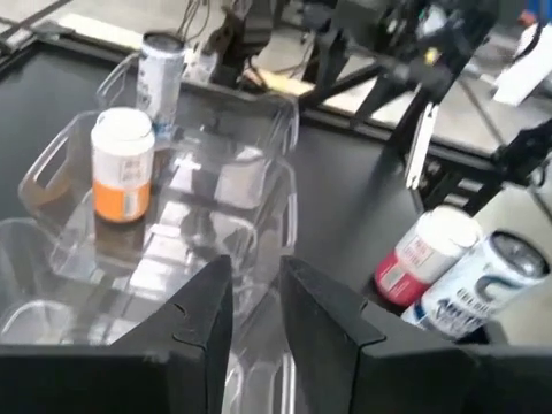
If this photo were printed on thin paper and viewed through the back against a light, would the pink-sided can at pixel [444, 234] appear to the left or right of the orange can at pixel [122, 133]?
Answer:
left
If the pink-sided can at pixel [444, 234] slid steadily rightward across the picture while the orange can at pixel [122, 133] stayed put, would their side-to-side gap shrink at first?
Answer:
no
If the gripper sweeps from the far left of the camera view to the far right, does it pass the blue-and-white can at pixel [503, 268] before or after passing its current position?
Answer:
after
